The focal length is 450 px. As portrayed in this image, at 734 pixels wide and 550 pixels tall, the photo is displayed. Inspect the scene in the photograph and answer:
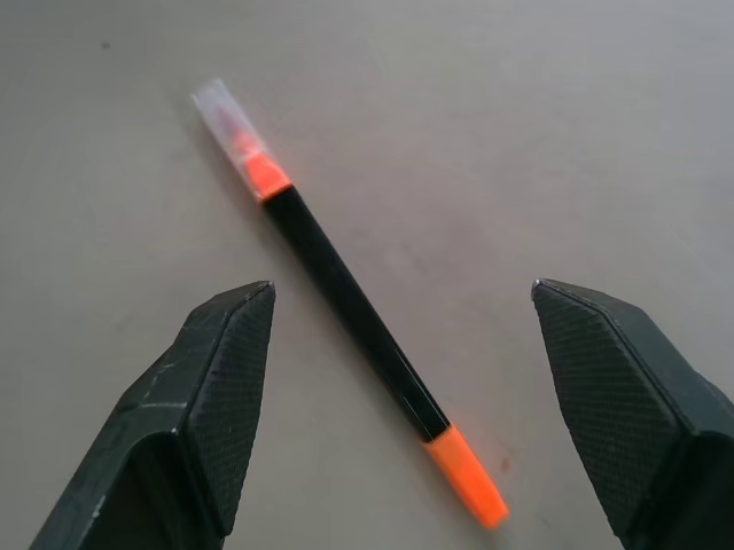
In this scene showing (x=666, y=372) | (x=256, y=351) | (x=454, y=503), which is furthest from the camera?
(x=454, y=503)

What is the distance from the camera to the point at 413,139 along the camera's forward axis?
14.6 cm

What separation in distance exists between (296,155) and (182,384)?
0.302 ft

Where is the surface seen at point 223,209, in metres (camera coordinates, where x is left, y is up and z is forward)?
(0.042, 0.020, 0.134)

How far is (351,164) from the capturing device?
0.141m

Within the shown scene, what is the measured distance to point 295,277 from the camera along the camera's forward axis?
13.6 cm

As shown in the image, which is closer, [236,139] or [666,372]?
[666,372]

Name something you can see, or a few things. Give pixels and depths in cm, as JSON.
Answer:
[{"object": "orange-capped pen", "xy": [343, 287], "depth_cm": 13.5}]

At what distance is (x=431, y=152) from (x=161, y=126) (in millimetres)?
83

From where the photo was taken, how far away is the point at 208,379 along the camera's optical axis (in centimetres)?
6.5

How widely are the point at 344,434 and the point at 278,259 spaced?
0.055 m

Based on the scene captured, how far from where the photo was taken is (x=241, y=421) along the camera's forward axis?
0.253ft

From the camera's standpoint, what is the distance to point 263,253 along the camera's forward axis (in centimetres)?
13.4

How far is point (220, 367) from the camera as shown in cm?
6.9

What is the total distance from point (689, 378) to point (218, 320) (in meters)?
0.071

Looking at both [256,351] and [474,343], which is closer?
[256,351]

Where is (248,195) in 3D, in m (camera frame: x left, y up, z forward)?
(0.035, 0.025, 0.136)

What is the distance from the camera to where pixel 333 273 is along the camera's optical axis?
0.443 feet
